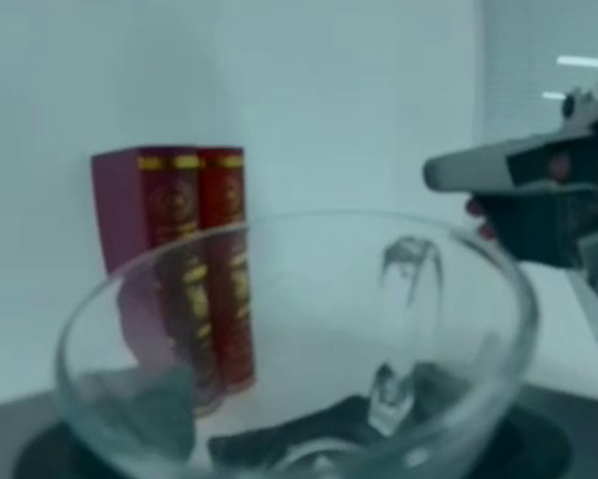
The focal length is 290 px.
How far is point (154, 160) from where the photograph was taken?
0.633 ft

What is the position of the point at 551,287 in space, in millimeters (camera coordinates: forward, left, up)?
(547, -599, -121)

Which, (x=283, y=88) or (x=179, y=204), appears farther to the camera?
(x=283, y=88)

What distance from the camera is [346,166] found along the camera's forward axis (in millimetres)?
733

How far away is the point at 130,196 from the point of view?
21.2 centimetres

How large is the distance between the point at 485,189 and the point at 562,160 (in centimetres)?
4.8

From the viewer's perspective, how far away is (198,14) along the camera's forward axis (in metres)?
0.339

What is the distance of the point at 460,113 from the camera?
82.0 centimetres

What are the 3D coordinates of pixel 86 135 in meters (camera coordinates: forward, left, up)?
(0.277, 0.248, 0.118)

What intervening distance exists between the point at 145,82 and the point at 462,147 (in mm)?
918

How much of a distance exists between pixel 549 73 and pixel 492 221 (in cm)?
91.2

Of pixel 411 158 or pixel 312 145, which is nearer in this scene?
pixel 312 145

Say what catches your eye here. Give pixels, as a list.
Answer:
- cup (295, 377)

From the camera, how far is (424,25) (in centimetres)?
79.8

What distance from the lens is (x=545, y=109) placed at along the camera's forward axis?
2.174 ft

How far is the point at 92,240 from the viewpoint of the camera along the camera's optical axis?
308mm

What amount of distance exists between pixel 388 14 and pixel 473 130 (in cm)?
47.8

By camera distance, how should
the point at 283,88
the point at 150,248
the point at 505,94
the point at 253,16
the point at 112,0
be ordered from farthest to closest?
the point at 505,94 > the point at 283,88 > the point at 253,16 > the point at 112,0 > the point at 150,248
